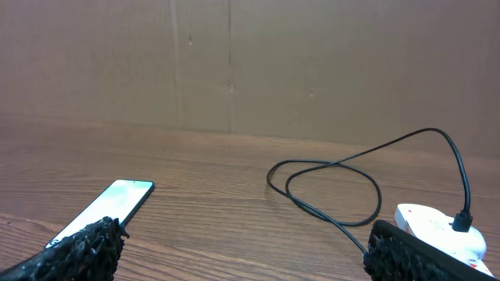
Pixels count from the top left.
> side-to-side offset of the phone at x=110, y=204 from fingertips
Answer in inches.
Left by 8.3 inches
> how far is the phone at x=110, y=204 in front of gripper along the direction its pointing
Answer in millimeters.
Around 235 millimeters
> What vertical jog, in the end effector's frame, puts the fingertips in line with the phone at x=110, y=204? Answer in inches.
Down by 7.1 inches
